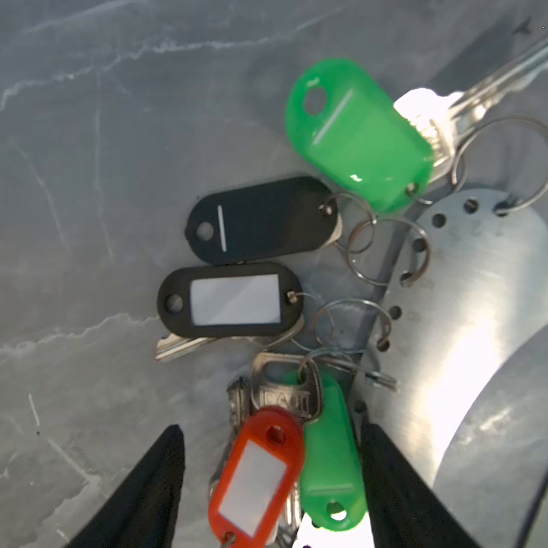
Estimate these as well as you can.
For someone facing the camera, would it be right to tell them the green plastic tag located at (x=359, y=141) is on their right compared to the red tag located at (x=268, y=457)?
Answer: No
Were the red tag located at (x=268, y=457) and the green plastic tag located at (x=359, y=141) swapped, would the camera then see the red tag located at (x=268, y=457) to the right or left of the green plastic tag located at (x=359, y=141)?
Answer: Right
